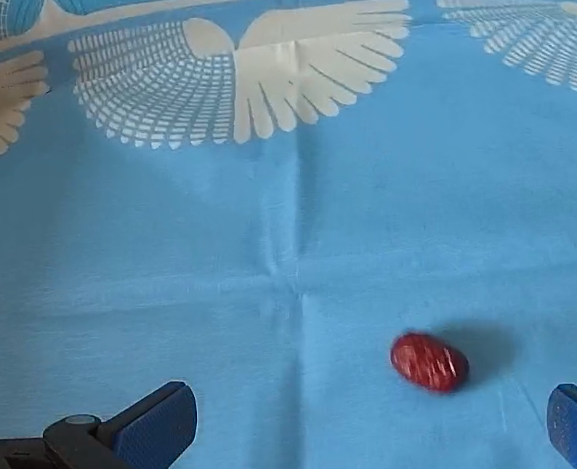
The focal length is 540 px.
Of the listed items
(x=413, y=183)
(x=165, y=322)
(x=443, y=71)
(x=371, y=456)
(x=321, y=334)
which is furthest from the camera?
(x=443, y=71)

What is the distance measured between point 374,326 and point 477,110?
16.0cm

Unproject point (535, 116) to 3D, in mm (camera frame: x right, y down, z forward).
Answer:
(148, -74, 300)

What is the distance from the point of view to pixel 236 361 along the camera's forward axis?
24.0cm

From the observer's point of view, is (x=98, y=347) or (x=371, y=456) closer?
(x=371, y=456)

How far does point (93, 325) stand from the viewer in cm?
26.9

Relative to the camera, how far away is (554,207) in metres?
0.256

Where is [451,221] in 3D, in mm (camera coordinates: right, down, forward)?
(82, -7, 264)

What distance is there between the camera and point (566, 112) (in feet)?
0.978

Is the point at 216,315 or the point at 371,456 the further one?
the point at 216,315

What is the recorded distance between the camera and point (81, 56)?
0.420m

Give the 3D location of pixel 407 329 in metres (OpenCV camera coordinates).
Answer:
(0.052, 0.042, 0.232)

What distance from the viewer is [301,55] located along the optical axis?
373 mm

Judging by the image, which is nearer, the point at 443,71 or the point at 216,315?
the point at 216,315

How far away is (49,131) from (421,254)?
29.8cm

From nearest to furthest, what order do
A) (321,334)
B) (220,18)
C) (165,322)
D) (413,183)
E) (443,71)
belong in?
1. (321,334)
2. (165,322)
3. (413,183)
4. (443,71)
5. (220,18)

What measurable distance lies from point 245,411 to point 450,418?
8.7 centimetres

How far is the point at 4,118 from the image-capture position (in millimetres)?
417

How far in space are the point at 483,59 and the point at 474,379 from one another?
231 millimetres

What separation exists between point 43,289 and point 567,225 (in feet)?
0.946

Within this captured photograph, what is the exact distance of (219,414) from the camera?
8.89 inches

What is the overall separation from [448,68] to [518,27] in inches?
3.07

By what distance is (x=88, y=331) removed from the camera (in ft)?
0.877
